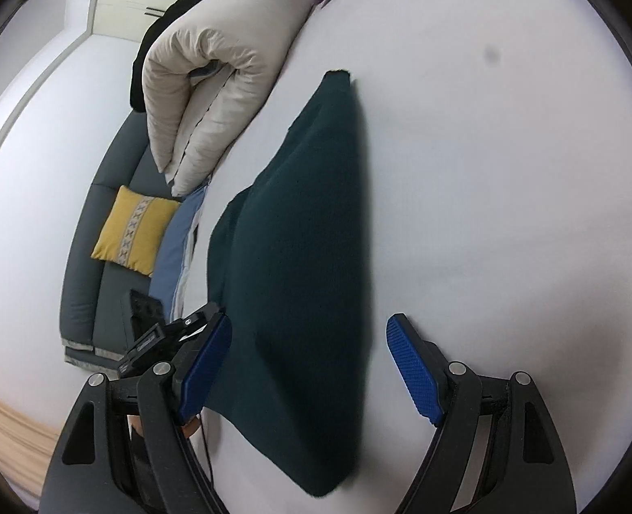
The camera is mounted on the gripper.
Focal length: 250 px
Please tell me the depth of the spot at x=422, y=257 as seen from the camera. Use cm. 12.2 cm.
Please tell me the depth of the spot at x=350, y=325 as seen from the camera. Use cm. 13.7 cm.
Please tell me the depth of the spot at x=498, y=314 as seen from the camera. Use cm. 8.3 cm.
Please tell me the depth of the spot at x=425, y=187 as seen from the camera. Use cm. 12.9 cm.
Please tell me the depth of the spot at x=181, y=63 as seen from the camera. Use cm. 40.4 cm.
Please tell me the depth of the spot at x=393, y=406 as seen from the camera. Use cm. 10.5 cm.
